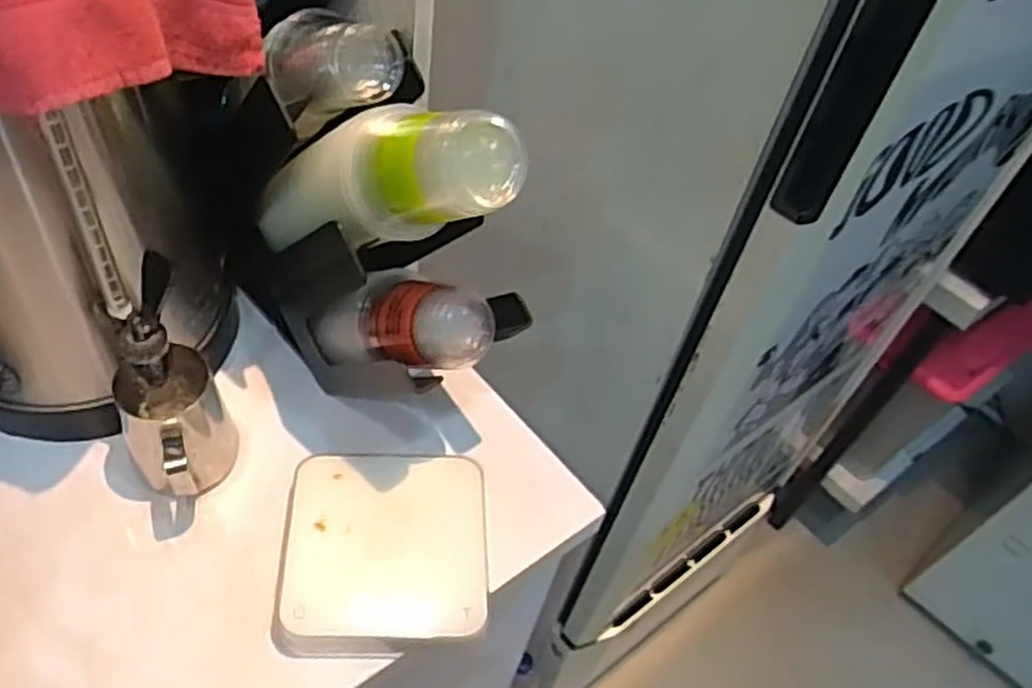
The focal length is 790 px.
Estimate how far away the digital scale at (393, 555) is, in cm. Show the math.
Edges: (281, 555), (488, 555)
True size ≈ 16.4 cm
Apparent size = 488 − 281 = 207 px
Distance = focal length × true size / apparent size = 790 × 16.4 / 207 = 62.6 cm
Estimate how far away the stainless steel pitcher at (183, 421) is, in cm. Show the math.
Edges: (125, 363), (188, 497)
True size ≈ 12.1 cm
Apparent size = √((188 − 125)² + (497 − 363)²) = 148 px
Distance = focal length × true size / apparent size = 790 × 12.1 / 148 = 64.6 cm
